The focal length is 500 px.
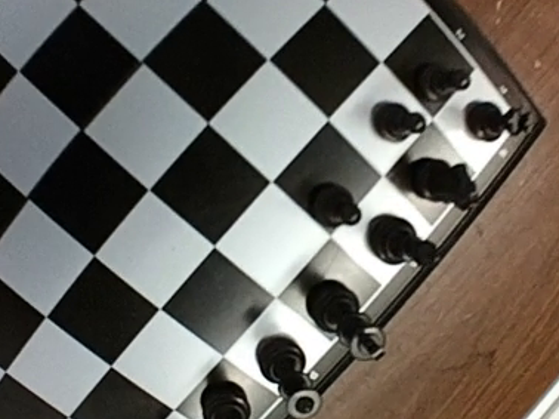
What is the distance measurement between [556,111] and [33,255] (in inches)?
9.81

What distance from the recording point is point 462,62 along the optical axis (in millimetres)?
192

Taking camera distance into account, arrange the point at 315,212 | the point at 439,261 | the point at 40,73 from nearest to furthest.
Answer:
1. the point at 40,73
2. the point at 315,212
3. the point at 439,261

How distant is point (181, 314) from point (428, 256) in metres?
0.096

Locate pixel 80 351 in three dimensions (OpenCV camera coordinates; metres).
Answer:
(-0.077, 0.054, 0.177)

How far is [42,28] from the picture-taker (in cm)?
15.6

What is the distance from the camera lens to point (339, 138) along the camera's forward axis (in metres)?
0.186

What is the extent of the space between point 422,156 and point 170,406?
0.144 metres

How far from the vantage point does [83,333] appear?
176 mm

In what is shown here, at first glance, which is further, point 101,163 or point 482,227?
point 482,227

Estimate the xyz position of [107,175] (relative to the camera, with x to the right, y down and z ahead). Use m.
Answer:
(-0.061, -0.012, 0.169)

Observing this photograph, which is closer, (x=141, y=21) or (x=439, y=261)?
(x=141, y=21)

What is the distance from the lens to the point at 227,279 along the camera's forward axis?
0.606 ft

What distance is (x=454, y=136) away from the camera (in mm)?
197

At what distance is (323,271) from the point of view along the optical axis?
0.193 m

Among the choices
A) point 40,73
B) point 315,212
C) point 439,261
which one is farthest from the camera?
point 439,261

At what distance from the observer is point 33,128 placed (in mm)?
161

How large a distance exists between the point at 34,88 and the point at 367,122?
0.406 feet

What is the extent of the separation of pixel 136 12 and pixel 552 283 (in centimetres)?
24.1

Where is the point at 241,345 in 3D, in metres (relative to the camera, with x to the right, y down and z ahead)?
(-0.015, 0.053, 0.190)

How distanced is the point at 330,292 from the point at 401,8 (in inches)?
4.55

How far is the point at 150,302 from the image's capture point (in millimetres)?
180

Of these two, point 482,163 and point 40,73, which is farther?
point 482,163
